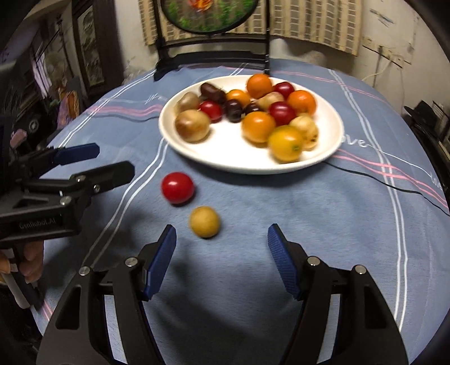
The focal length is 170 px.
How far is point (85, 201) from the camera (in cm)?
7.9
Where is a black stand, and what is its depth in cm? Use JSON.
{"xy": [168, 63], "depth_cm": 46.3}
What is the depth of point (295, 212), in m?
0.15
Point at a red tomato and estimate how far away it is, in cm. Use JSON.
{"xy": [177, 185], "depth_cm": 14.9}
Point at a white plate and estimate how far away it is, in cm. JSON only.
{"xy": [224, 150], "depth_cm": 20.0}
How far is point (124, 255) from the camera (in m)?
0.13
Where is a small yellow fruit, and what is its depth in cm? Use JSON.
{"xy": [204, 219], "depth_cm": 12.9}
